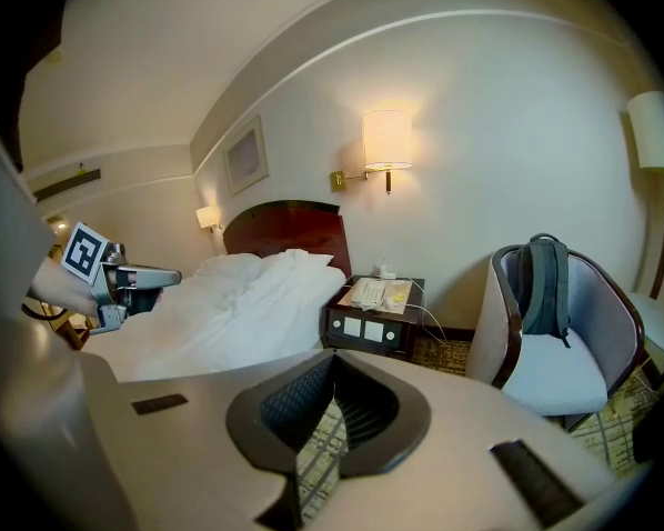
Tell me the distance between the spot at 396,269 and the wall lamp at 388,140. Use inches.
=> 30.5 inches
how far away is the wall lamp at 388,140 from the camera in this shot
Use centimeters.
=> 65.5 centimeters
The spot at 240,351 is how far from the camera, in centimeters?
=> 57.5 centimeters
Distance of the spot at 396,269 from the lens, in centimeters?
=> 109.8 centimeters
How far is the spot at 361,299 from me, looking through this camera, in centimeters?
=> 85.3 centimeters
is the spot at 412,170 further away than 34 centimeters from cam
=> Yes
